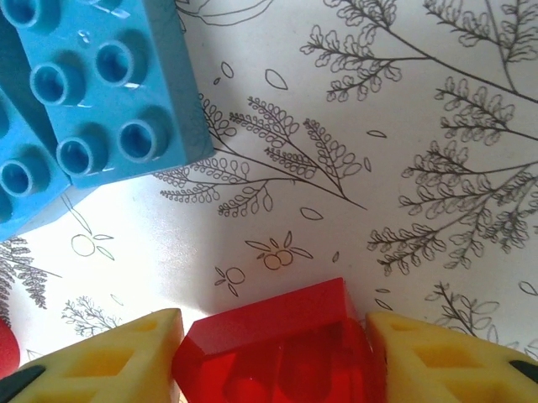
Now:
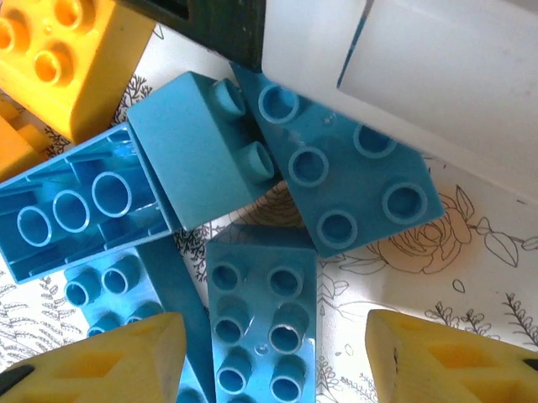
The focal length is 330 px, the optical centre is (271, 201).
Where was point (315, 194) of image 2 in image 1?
moved
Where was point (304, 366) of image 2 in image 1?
[141, 43]
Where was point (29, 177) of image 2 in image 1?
out of view
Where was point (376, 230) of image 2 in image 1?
moved
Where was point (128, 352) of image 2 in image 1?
on the gripper
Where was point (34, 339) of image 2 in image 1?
out of view
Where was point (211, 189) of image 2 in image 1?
out of view
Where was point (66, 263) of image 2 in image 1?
out of view
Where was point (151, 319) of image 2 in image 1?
on the gripper
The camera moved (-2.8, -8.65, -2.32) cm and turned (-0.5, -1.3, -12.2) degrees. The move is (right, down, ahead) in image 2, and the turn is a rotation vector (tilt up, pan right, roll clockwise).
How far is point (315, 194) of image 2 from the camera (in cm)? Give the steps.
Same point in image 1: it moved, so can't triangulate
Depth by eye ≈ 7.9 cm
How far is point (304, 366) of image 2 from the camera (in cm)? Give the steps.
Same point in image 1: (141, 43)
Lens distortion: small
Without the rotation = (141, 43) rotated by (0.5, 1.3, 12.2) degrees = (185, 18)
Shift in y = 18 - 366 = -348 px
Pixels from centre = 18 - 201 = -183 px
Depth = (focal length * move down - pixels from centre * move ahead) / shift = (330 * (-8.65) - (-183) * (-2.32)) / (-348) = (-2854.5 - 424.56) / (-348) = -3279.06 / (-348) = 9.4 cm
